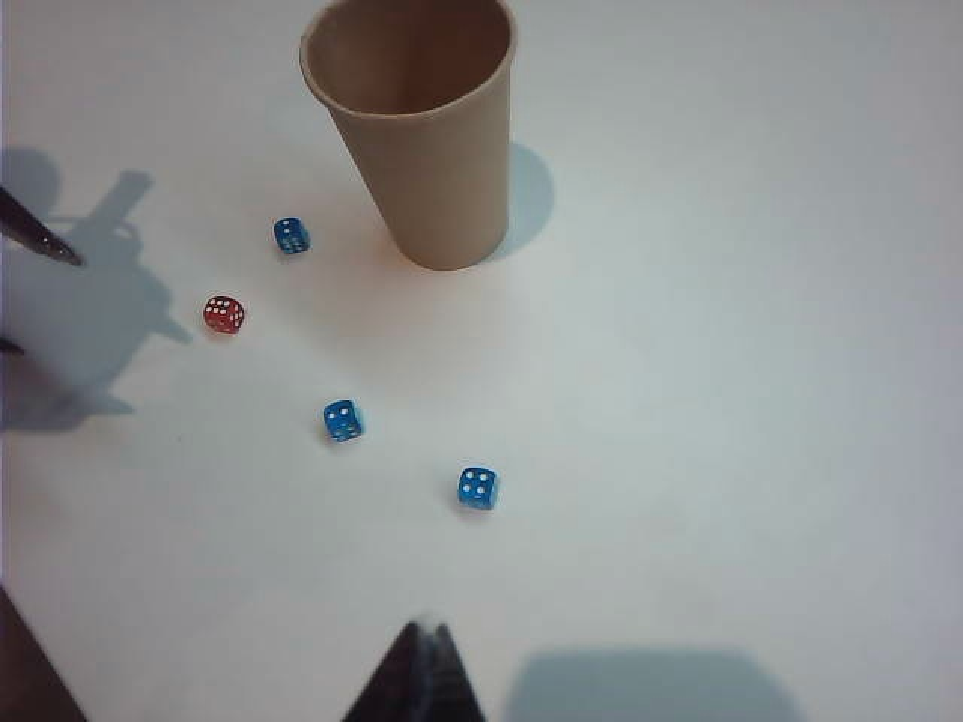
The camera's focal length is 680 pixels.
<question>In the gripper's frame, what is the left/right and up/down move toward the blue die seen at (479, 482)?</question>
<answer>To center the blue die seen at (479, 482) on the tool axis, the gripper moves 0.3 cm to the right and 7.9 cm down.</answer>
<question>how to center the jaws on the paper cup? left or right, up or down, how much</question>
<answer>Move the gripper 2.8 cm to the left and 3.5 cm up.</answer>
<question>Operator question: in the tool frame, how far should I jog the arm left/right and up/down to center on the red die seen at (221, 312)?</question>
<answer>The alignment correction needed for the red die seen at (221, 312) in the gripper's own frame is 10.7 cm to the left and 5.2 cm down.</answer>
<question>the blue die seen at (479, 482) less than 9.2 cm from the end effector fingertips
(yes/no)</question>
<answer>No.</answer>
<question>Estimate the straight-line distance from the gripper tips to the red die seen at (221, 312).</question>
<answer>I'd put it at 22.5 cm.</answer>
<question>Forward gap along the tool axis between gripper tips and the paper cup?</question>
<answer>Around 23.1 cm to go.</answer>
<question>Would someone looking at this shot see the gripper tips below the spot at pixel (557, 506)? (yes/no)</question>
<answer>Yes.</answer>
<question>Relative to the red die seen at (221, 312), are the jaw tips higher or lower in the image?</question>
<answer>In the image, the jaw tips appear lower than the red die seen at (221, 312).</answer>
